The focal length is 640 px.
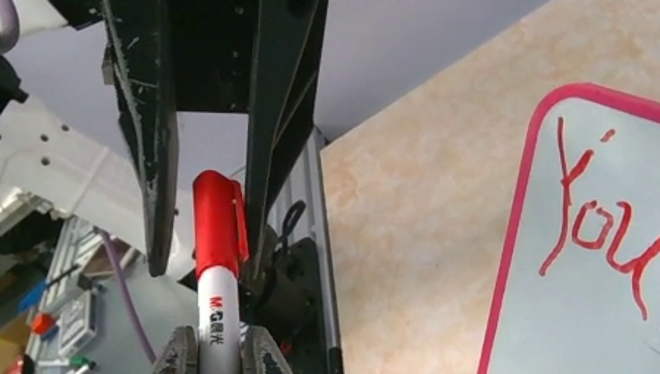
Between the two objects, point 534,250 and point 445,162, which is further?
point 445,162

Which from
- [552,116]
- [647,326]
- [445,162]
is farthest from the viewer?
[445,162]

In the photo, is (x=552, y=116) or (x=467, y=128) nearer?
(x=552, y=116)

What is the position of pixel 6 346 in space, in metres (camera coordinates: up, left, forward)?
(-0.645, 1.315, 2.383)

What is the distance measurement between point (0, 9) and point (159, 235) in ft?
0.72

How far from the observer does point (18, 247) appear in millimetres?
1599

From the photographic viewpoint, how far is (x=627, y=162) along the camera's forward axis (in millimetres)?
262

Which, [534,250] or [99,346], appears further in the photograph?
[99,346]

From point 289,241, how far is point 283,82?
55.5 centimetres

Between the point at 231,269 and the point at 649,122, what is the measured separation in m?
0.17

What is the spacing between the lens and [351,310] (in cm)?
61.0

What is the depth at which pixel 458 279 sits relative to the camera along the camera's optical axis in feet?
1.82

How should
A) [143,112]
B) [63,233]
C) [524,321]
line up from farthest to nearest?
[63,233] → [524,321] → [143,112]

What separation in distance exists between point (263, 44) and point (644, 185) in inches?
6.26

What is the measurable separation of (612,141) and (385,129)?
1.617 ft

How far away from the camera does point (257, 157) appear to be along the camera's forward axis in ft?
0.61

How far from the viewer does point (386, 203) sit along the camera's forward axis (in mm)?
674

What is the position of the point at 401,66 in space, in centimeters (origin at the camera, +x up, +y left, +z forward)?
(14.5, -8.3, 81.6)

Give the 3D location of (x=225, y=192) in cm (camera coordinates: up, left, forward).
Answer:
(-0.2, 3.1, 18.5)

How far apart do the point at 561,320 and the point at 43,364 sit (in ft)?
2.72

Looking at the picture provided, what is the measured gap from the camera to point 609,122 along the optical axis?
26.8 cm

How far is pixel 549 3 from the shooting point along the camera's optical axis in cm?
71.5

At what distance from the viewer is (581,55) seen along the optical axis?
2.094ft
